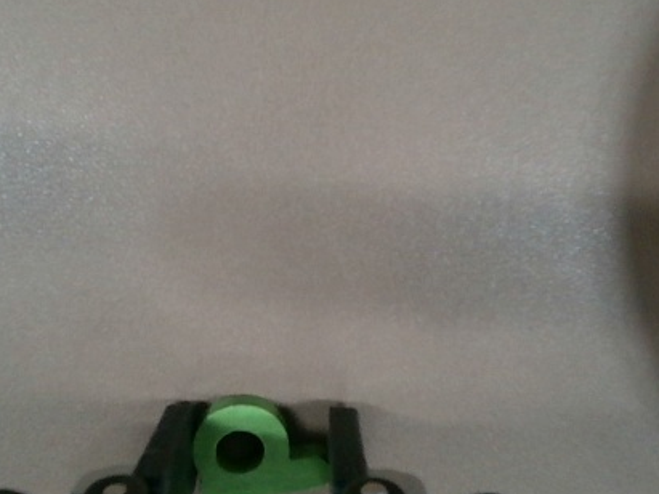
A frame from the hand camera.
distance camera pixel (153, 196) About 15.3 cm
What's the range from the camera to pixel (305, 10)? About 15.3 cm
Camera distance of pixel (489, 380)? About 16.4 cm
